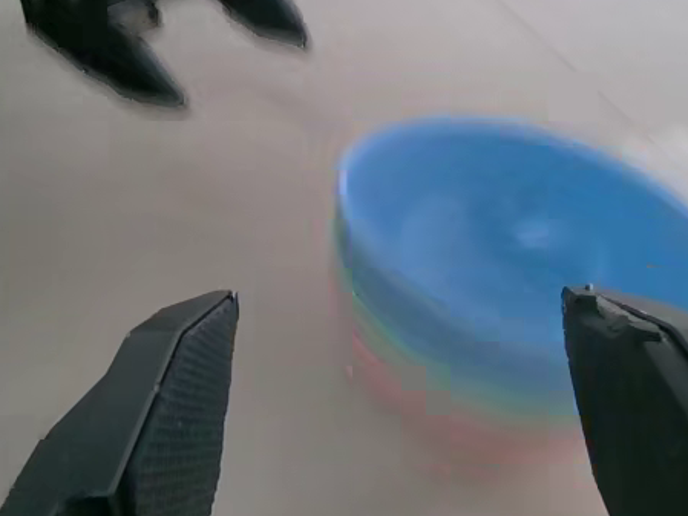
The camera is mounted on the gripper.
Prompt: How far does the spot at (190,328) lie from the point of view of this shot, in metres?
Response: 0.08 metres

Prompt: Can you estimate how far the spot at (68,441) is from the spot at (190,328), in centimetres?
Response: 2 centimetres

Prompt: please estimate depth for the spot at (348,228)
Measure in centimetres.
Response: 22 centimetres

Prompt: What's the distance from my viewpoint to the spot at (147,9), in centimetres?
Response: 29 centimetres

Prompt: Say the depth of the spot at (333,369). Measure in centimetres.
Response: 26 centimetres

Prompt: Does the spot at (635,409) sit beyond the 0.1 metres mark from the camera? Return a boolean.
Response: False

